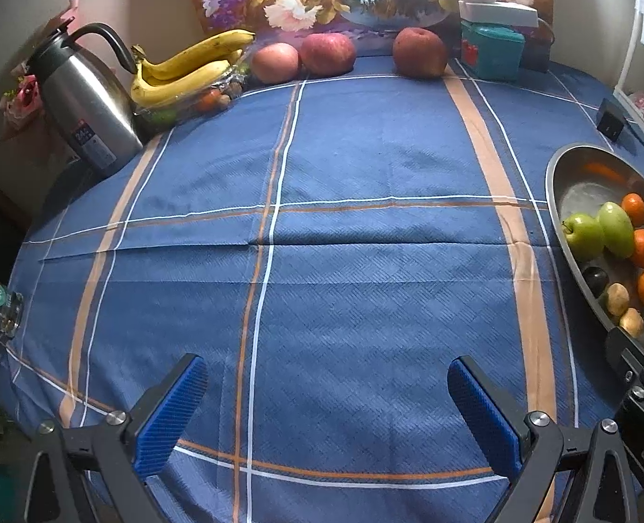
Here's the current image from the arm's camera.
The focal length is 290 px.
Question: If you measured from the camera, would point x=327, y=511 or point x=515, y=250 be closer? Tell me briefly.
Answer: Of point x=327, y=511 and point x=515, y=250, the lower depth value goes to point x=327, y=511.

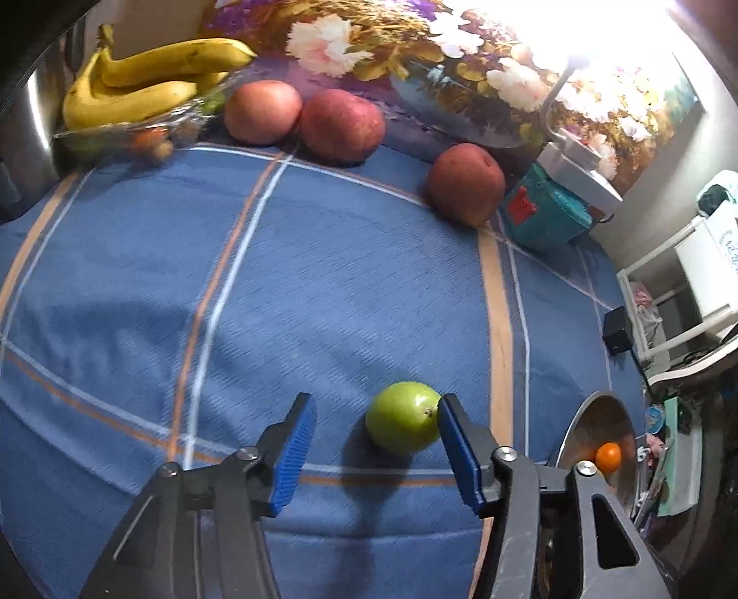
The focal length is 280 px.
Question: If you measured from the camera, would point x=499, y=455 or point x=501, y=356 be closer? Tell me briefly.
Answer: Of point x=499, y=455 and point x=501, y=356, the lower depth value goes to point x=499, y=455.

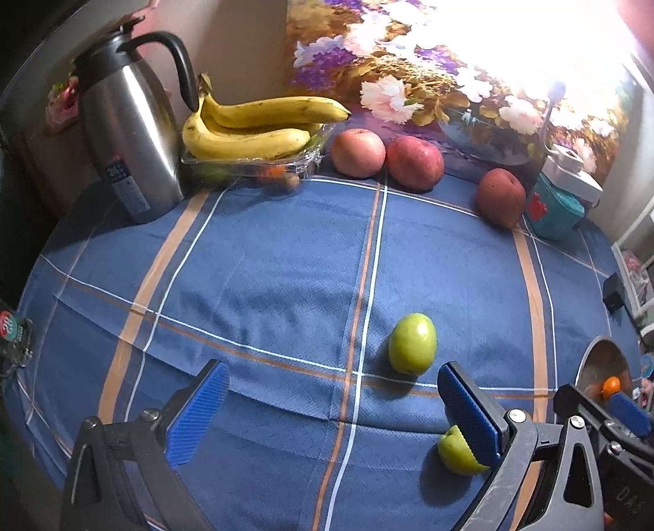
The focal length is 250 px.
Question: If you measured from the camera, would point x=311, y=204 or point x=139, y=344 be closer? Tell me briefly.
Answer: Of point x=311, y=204 and point x=139, y=344, the lower depth value goes to point x=139, y=344.

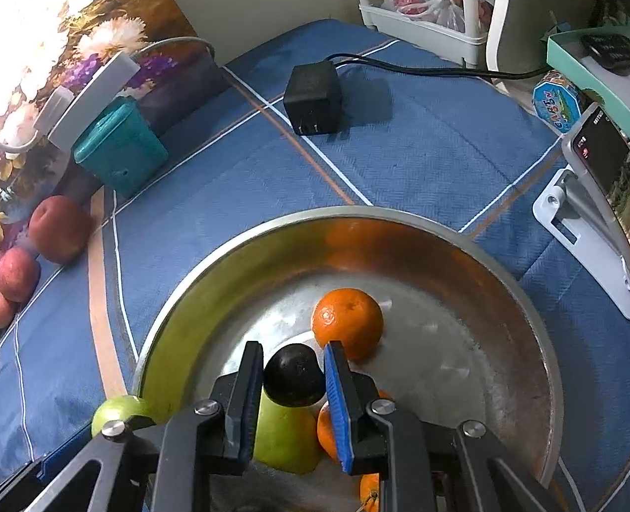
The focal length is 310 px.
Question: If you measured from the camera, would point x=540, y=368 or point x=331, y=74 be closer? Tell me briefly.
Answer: Of point x=540, y=368 and point x=331, y=74, the lower depth value goes to point x=540, y=368.

